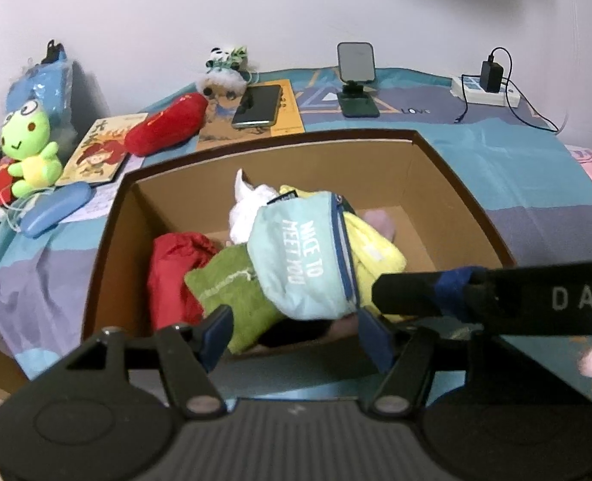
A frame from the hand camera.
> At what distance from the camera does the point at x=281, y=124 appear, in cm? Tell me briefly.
The estimated depth of the point at x=281, y=124 from the camera is 50.4cm.
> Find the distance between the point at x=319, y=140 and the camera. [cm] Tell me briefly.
Seen from the camera, the point at x=319, y=140 lies at a depth of 31.6cm.
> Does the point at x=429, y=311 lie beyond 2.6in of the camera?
Yes
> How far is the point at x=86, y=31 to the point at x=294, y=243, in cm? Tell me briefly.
Measured point to point, the point at x=86, y=31 and the point at x=294, y=243 are 68.1cm apart.
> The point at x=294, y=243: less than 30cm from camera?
Yes
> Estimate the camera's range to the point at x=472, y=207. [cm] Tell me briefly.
In this image, the depth of the point at x=472, y=207 is roughly 23.5cm.
